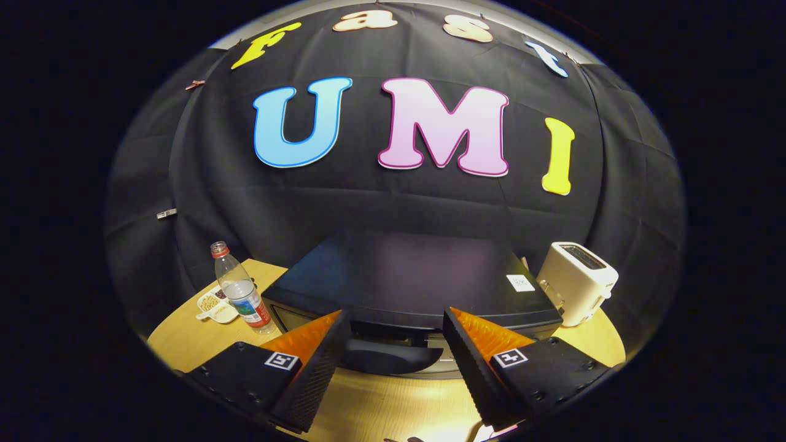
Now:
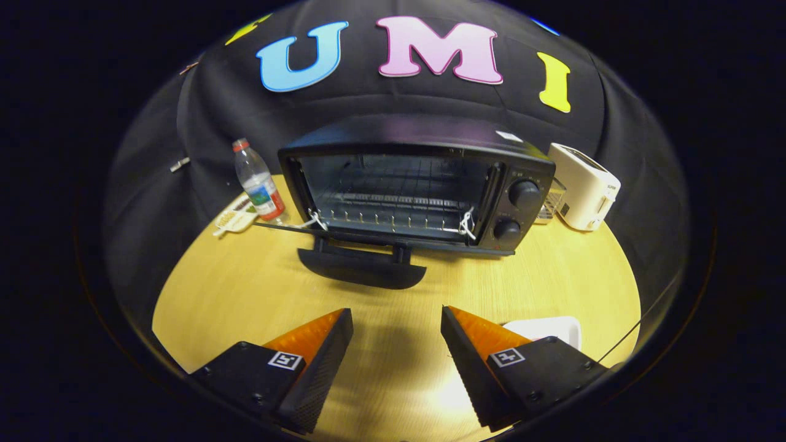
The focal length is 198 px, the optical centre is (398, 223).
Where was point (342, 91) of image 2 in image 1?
[337, 180]
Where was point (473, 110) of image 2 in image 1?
[475, 210]
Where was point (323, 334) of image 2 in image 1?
on the gripper
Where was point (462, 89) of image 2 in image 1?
[465, 186]
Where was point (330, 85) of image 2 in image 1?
[324, 170]
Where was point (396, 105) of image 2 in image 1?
[393, 205]
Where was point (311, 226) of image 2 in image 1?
hidden
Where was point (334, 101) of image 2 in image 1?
[327, 192]
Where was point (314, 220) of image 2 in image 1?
hidden
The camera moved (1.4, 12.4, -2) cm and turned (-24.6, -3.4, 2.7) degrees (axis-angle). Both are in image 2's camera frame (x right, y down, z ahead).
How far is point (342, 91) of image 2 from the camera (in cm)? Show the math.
Match in image 1: (337, 180)
Lens distortion: too large to triangulate
Depth by eye: about 43.7 cm
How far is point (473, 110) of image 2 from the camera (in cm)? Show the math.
Match in image 1: (475, 210)
Lens distortion: too large to triangulate
Depth by eye: about 46.4 cm
